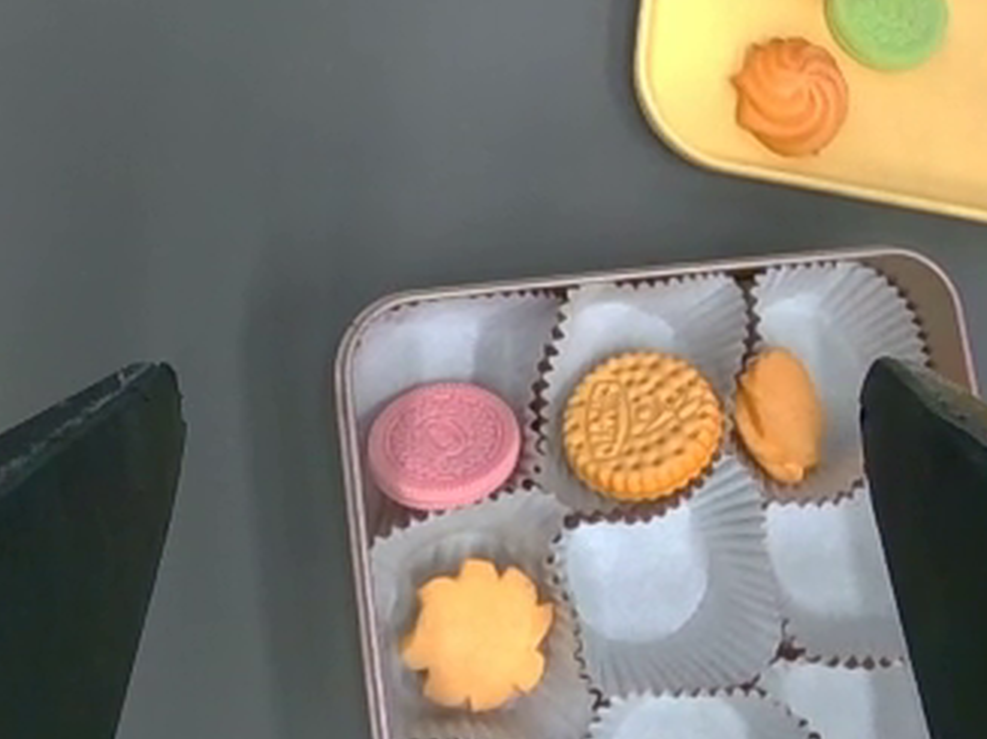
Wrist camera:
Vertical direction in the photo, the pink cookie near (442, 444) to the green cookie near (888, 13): up.
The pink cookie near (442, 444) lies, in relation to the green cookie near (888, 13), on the left side of it in the image.
